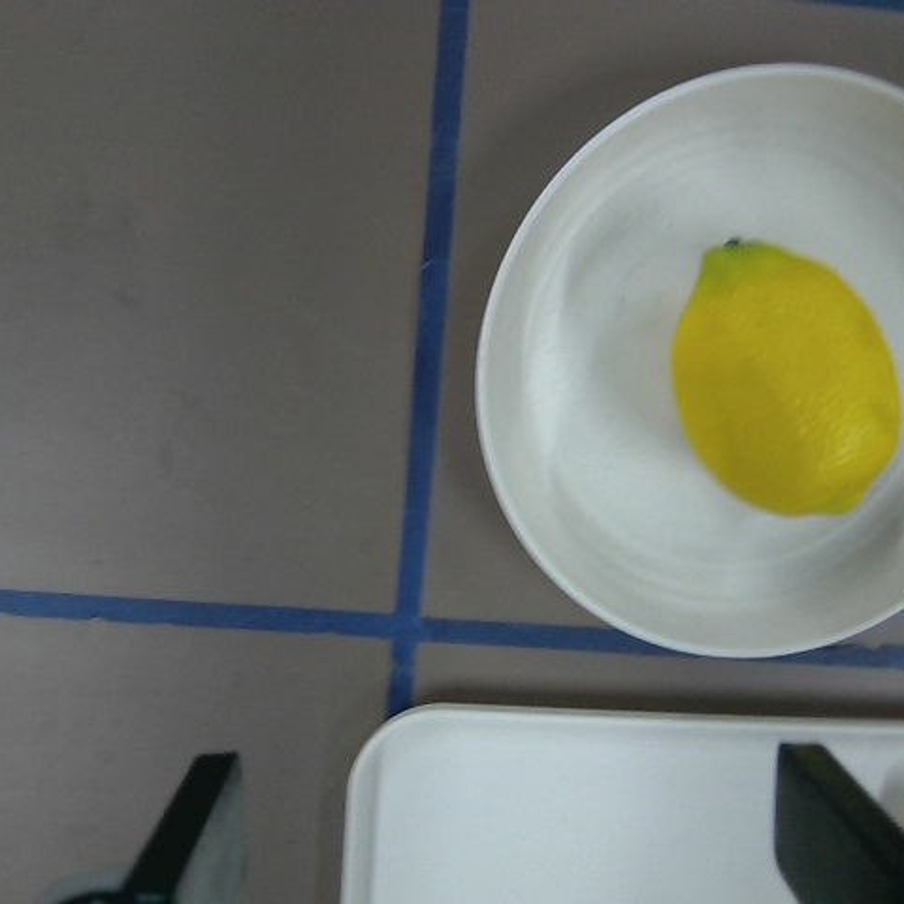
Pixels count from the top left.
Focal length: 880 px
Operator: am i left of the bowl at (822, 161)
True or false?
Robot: True
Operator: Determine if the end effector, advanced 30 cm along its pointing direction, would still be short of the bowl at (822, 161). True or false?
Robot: False
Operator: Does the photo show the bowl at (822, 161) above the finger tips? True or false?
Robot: True
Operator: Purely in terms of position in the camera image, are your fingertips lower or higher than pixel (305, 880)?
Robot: Higher
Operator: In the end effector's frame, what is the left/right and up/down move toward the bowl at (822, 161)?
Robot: Right: 11.9 cm and up: 14.1 cm
